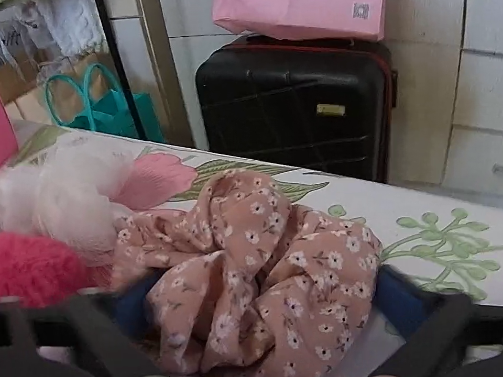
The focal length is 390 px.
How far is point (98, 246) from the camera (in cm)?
16.2
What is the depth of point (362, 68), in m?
0.620
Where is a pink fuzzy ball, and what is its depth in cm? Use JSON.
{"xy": [40, 271], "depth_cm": 13.6}
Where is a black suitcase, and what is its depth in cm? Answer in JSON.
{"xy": [295, 103], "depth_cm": 65.8}
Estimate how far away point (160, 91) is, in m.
1.189
